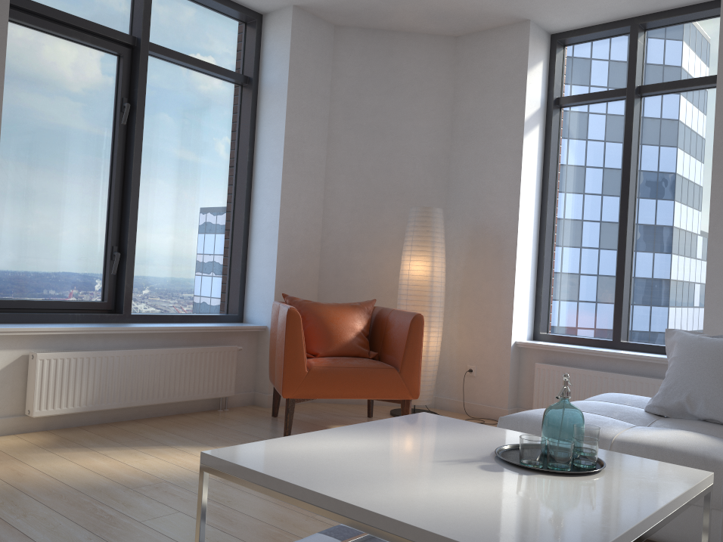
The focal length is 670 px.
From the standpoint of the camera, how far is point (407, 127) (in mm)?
5382

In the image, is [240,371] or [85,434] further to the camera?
[240,371]

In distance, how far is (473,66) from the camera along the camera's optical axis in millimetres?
5297

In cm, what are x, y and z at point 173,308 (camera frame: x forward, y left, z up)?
(487, 136, -27)

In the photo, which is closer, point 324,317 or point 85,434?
point 85,434

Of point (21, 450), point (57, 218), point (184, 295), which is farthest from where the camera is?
point (184, 295)

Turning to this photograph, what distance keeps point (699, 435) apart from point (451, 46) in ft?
12.4

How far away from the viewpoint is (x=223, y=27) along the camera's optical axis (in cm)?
512

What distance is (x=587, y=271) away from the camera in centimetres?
507

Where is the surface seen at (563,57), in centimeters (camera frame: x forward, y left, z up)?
(530, -160, 169)

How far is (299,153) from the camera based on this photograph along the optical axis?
5.12 meters

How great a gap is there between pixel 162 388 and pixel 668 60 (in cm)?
417

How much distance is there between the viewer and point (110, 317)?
172 inches

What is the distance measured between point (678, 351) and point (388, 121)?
118 inches

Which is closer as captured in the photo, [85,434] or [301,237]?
[85,434]

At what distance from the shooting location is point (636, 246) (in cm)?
484

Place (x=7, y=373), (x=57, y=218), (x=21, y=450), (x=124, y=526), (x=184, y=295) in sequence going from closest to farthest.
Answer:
(x=124, y=526) → (x=21, y=450) → (x=7, y=373) → (x=57, y=218) → (x=184, y=295)

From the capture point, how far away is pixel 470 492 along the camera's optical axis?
1680 millimetres

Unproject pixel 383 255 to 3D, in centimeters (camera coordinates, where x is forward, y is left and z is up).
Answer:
(535, -17, 13)

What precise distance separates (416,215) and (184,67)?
1985 mm

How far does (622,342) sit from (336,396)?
7.05 feet

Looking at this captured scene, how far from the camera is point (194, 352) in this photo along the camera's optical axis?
452 cm

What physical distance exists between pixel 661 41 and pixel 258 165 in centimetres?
309
